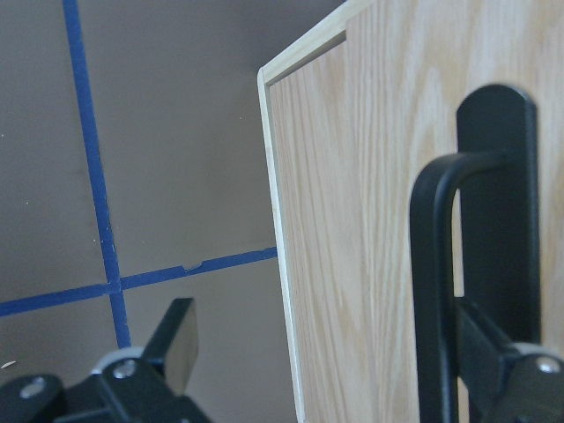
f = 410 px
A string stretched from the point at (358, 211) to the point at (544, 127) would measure 12 cm.
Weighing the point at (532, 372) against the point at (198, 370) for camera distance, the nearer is the point at (532, 372).
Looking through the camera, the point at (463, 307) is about 13 cm away.
